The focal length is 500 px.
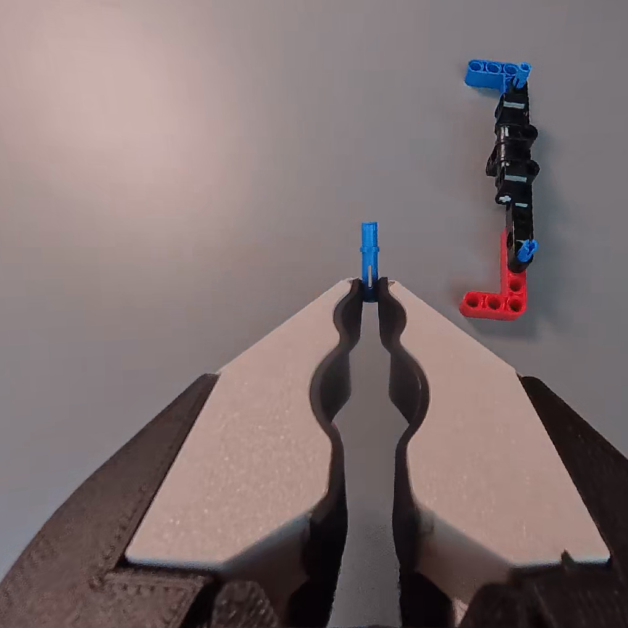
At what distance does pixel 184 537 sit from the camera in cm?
6.9

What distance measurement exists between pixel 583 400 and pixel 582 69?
0.158 m

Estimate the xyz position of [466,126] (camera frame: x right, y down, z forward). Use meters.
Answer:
(0.069, -0.082, 0.215)

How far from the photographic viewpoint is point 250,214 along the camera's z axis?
0.204m

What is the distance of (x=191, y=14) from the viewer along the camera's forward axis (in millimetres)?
244

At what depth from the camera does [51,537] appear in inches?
2.76

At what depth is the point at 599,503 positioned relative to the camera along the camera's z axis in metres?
0.066

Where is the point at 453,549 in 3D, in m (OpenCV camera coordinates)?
(0.019, 0.032, 0.064)

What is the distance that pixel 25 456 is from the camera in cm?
17.5

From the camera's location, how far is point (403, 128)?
0.216 m

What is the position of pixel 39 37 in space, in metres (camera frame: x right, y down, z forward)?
(-0.118, -0.122, 0.242)

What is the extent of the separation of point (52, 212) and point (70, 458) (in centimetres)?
9.6

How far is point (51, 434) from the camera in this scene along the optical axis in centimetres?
17.7

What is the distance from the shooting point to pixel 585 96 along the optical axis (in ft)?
0.715
